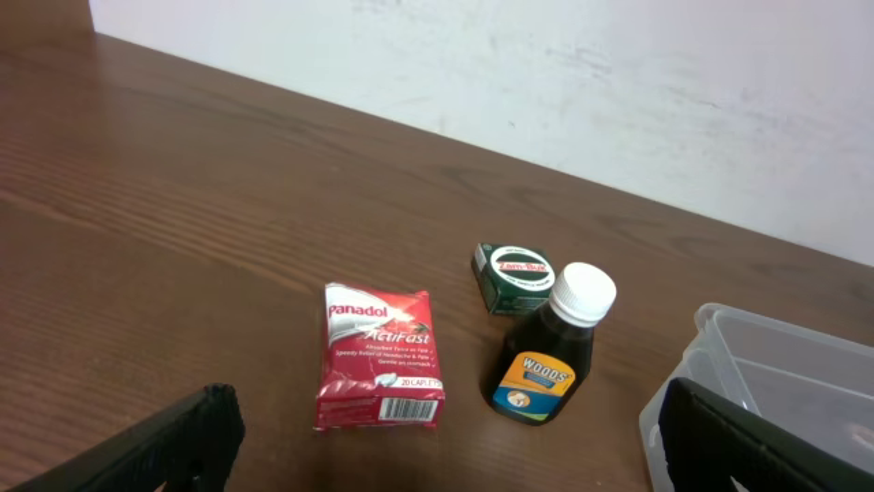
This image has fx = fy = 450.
**Question:** Based on the image, is the white cap at pixel <583, 289> less than 0.04 m across?
**Answer:** yes

**Question:** Right or left? Which way must the white cap at pixel <583, 289> be moved for it to appear horizontally centred in the photo?
**Answer:** left

**Question:** Is the small green box at pixel <514, 272> supposed to come closer to the camera or go farther from the camera to get to the white cap at pixel <583, 289>?
**Answer:** closer

